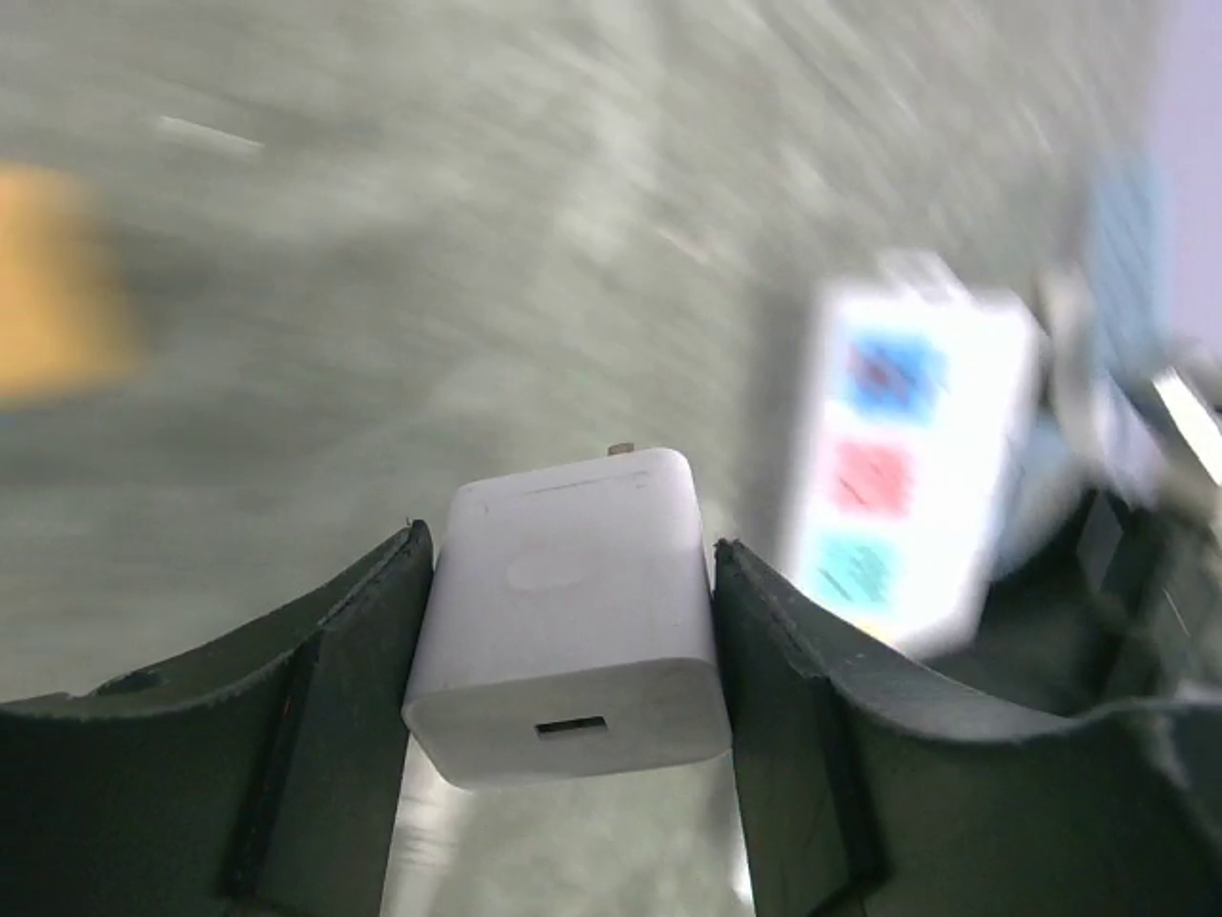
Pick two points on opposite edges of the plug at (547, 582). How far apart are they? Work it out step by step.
Actual span ≈ 5.9 cm
Edges: (533, 472), (573, 777)
Span in pixels = √((573 - 533)² + (777 - 472)²) = 308 px
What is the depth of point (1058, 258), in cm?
60.6
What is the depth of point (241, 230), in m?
0.20
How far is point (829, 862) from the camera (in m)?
0.07
